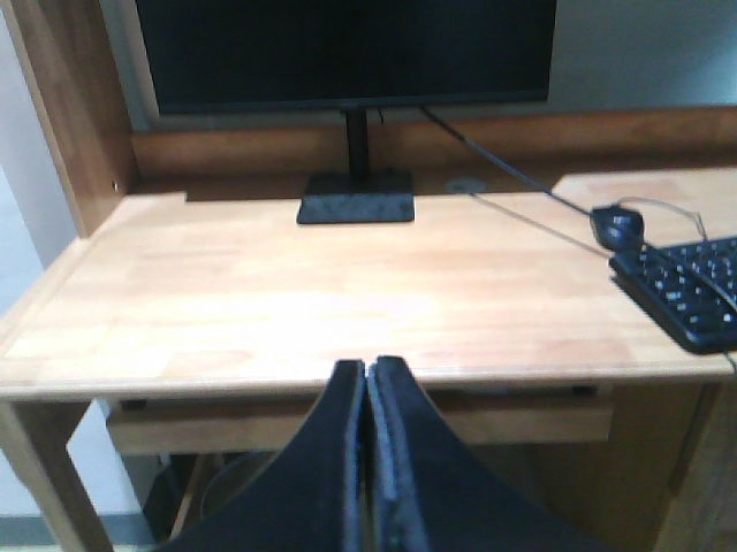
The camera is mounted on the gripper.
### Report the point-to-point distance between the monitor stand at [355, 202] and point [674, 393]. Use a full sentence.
distance from the monitor stand at [355, 202] to point [674, 393] is roughly 49.5 centimeters

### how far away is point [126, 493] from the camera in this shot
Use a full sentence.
Point [126, 493] lies at roughly 113.8 centimeters from the camera.

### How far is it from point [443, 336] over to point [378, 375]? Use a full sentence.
The estimated distance from point [378, 375] to point [443, 336] is 51.0 centimeters.

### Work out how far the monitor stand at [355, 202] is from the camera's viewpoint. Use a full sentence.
Along the camera's viewing axis, the monitor stand at [355, 202] is 87.8 centimeters out.

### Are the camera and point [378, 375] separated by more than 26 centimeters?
no

